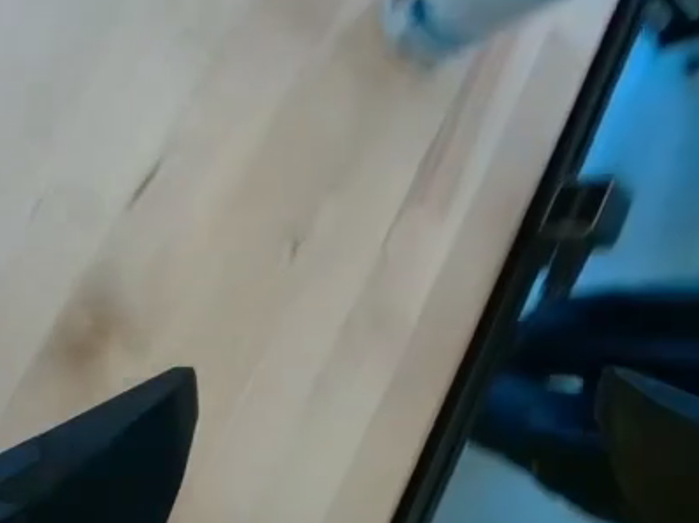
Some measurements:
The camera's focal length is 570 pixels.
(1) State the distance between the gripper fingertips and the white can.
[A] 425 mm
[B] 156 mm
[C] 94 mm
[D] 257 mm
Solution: [D] 257 mm
